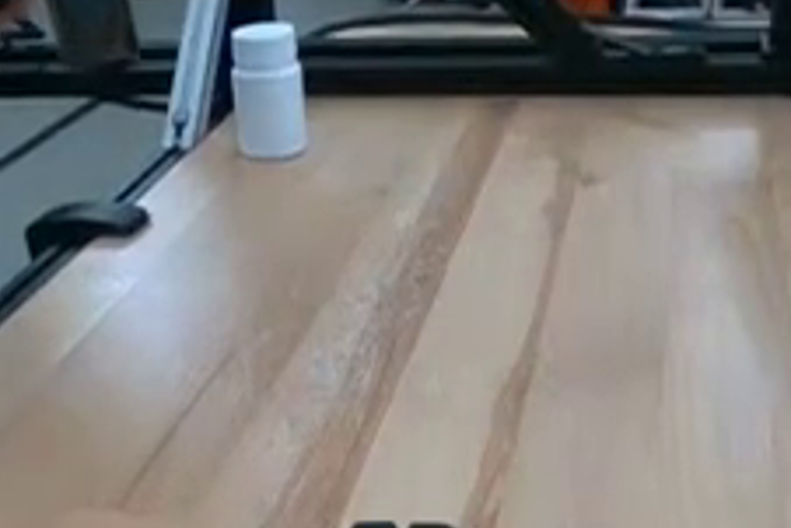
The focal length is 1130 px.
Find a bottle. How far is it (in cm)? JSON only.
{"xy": [267, 71], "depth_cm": 63.6}
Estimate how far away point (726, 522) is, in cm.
33.7
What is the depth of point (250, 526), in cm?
35.8
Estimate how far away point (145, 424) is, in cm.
41.7
